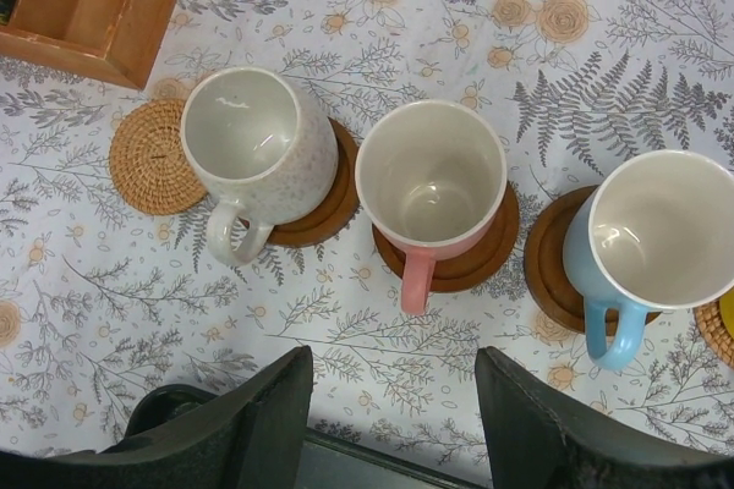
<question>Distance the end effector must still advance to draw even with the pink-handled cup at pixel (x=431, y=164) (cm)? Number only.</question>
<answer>20.1</answer>
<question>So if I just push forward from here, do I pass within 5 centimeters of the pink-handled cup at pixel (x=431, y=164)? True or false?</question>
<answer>false</answer>
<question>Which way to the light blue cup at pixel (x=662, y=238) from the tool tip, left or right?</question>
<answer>right</answer>
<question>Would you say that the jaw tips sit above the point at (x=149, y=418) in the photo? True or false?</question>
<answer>true</answer>
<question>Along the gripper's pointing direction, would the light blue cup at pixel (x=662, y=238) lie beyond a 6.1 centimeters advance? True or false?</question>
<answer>true</answer>
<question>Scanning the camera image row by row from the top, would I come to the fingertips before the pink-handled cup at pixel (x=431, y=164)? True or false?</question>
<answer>false</answer>
